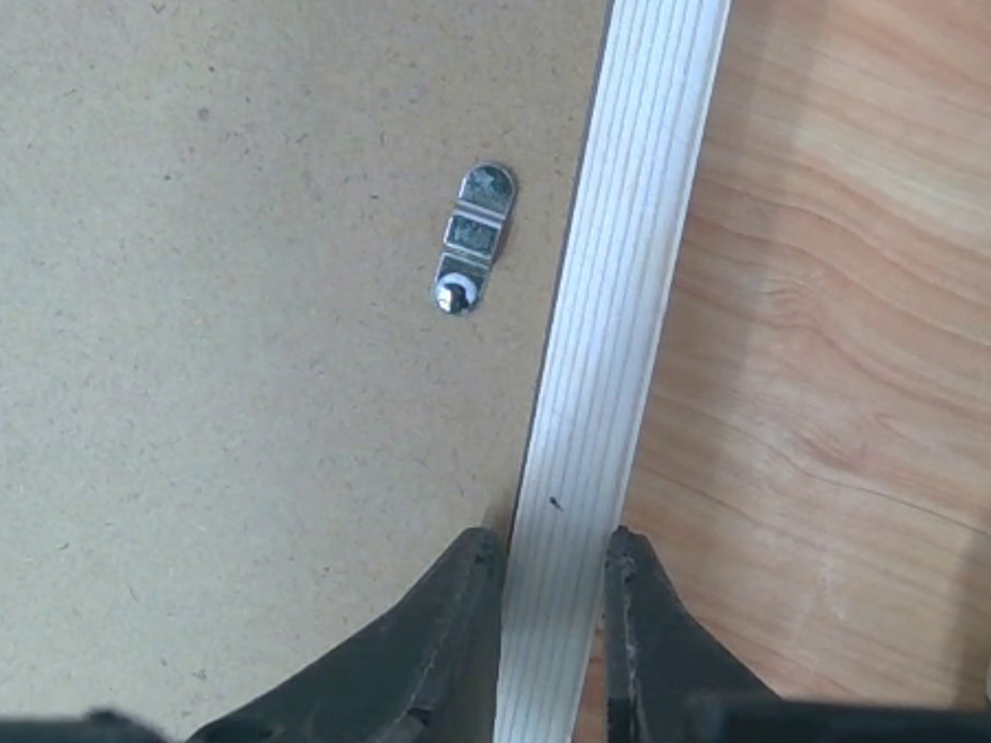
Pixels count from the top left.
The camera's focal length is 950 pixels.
Centering the tool tip on the small metal clip at (486, 194) calls for a sideways translation of 0.7 cm left.
In the gripper's forward direction, the gap from the tips to the small metal clip at (486, 194) measures 3.5 cm.
